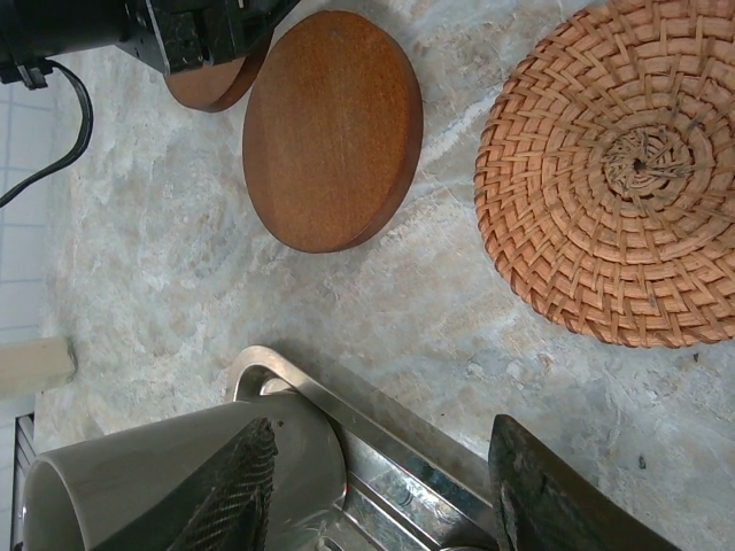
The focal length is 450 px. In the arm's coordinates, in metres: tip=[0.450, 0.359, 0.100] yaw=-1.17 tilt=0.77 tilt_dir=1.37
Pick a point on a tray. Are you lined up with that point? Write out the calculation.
Tray: at (333, 402)
Going straight down, the gripper lands at: (532, 361)
Error right in the image ≈ -0.090 m
Error up in the image ≈ -0.030 m
Image right, in the arm's axes = (cos(yaw), sin(yaw)) = (cos(-1.17), sin(-1.17)) = (0.390, -0.921)
Image up, in the arm's axes = (-sin(yaw), cos(yaw)) = (0.921, 0.390)
Move = error right · image right + error up · image up = -0.090 · (0.390, -0.921) + (-0.030) · (0.921, 0.390) = (-0.063, 0.071) m
Target = tip + move = (0.450, 0.359) + (-0.063, 0.071) = (0.387, 0.430) m
Distance to move = √((-0.063)² + 0.071²) = 0.095 m
Lined up (within 0.02 m)? 0.095 ≥ 0.02, so no
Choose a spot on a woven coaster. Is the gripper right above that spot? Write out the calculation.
Woven coaster: at (620, 172)
Going straight down, the gripper lands at: (532, 361)
Error right in the image ≈ 0.029 m
Error up in the image ≈ 0.064 m
Image right, in the arm's axes = (cos(yaw), sin(yaw)) = (cos(-1.17), sin(-1.17)) = (0.390, -0.921)
Image up, in the arm's axes = (-sin(yaw), cos(yaw)) = (0.921, 0.390)
Move = error right · image right + error up · image up = 0.029 · (0.390, -0.921) + 0.064 · (0.921, 0.390) = (0.070, -0.002) m
Target = tip + move = (0.450, 0.359) + (0.070, -0.002) = (0.520, 0.357) m
Distance to move = √(0.070² + (-0.002)²) = 0.070 m
Lined up (within 0.02 m)? 0.070 ≥ 0.02, so no
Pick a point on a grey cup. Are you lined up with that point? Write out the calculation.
Grey cup: at (138, 488)
Going straight down, the gripper lands at: (532, 361)
Error right in the image ≈ -0.103 m
Error up in the image ≈ -0.042 m
Image right, in the arm's axes = (cos(yaw), sin(yaw)) = (cos(-1.17), sin(-1.17)) = (0.390, -0.921)
Image up, in the arm's axes = (-sin(yaw), cos(yaw)) = (0.921, 0.390)
Move = error right · image right + error up · image up = -0.103 · (0.390, -0.921) + (-0.042) · (0.921, 0.390) = (-0.079, 0.078) m
Target = tip + move = (0.450, 0.359) + (-0.079, 0.078) = (0.371, 0.437) m
Distance to move = √((-0.079)² + 0.078²) = 0.111 m
Lined up (within 0.02 m)? 0.111 ≥ 0.02, so no
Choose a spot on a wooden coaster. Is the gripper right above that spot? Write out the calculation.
Wooden coaster: at (333, 126)
Going straight down, the gripper lands at: (532, 361)
Error right in the image ≈ -0.085 m
Error up in the image ≈ 0.097 m
Image right, in the arm's axes = (cos(yaw), sin(yaw)) = (cos(-1.17), sin(-1.17)) = (0.390, -0.921)
Image up, in the arm's axes = (-sin(yaw), cos(yaw)) = (0.921, 0.390)
Move = error right · image right + error up · image up = -0.085 · (0.390, -0.921) + 0.097 · (0.921, 0.390) = (0.056, 0.116) m
Target = tip + move = (0.450, 0.359) + (0.056, 0.116) = (0.506, 0.475) m
Distance to move = √(0.056² + 0.116²) = 0.129 m
Lined up (within 0.02 m)? 0.129 ≥ 0.02, so no
